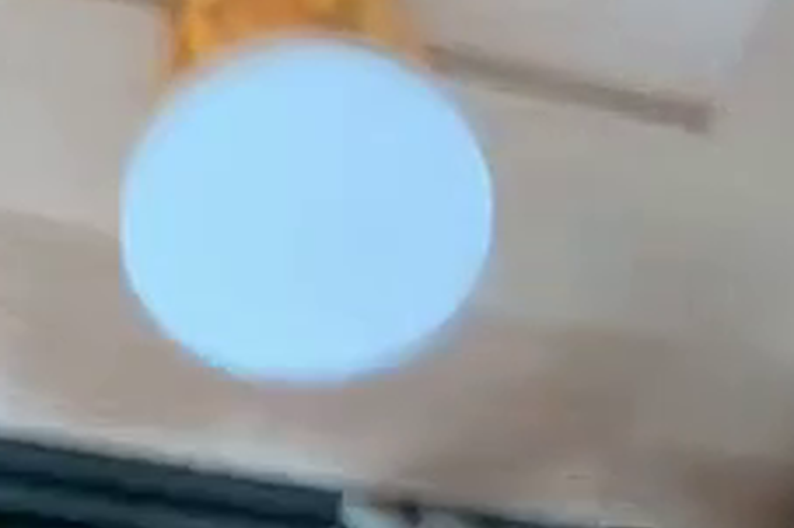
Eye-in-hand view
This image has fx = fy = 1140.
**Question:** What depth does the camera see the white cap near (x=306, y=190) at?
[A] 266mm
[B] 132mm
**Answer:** B

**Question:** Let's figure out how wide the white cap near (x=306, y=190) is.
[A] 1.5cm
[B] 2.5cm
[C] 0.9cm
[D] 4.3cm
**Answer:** D

